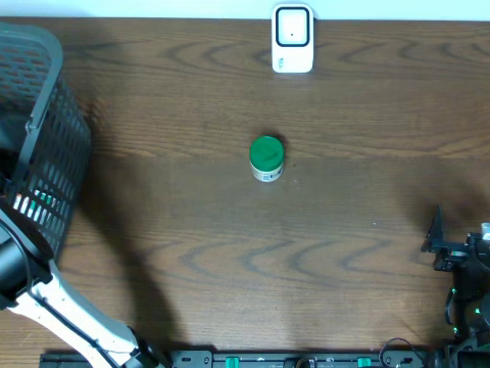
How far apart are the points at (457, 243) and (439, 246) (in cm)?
2.7
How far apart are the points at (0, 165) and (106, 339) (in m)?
0.36
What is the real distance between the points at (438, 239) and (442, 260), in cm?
3.1
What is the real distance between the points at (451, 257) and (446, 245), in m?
0.02
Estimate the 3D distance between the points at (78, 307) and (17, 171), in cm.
35.3
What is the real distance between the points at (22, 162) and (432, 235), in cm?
71.2
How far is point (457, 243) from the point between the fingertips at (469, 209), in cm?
8.7
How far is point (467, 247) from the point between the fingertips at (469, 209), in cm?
8.8
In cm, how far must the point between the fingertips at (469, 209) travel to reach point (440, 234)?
8.8
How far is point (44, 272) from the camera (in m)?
0.55
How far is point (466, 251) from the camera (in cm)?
69.4
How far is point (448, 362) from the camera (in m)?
0.65
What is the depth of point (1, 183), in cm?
80.0
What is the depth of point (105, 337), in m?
0.64
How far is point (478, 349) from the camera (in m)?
0.64
